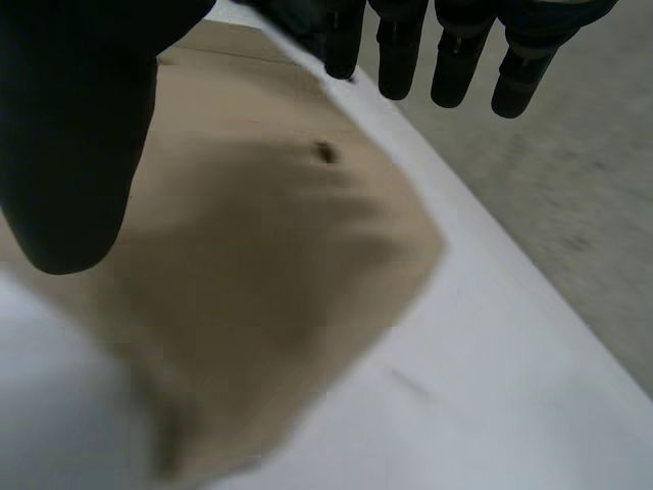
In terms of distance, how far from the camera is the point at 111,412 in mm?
154

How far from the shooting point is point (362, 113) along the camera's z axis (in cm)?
59.0

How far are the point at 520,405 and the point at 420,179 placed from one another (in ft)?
1.069

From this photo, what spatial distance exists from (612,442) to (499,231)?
349 mm

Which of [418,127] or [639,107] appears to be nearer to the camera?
[639,107]

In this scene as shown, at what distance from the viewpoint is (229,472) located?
155 mm

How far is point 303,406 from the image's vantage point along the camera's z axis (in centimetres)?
19.1

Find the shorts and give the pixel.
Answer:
(266, 256)

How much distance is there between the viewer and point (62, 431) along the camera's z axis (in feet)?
0.469

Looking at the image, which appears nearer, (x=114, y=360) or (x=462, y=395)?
(x=114, y=360)

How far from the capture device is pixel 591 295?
2.026ft

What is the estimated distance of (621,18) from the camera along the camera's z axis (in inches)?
22.61

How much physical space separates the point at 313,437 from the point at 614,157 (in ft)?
2.076

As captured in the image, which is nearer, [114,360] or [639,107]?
[114,360]

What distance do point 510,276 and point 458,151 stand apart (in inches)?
11.50

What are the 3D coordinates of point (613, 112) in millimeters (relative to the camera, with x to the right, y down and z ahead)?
(428, -190, 586)

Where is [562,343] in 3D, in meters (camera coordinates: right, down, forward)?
(0.291, 0.124, 0.484)

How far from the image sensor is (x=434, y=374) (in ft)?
0.896
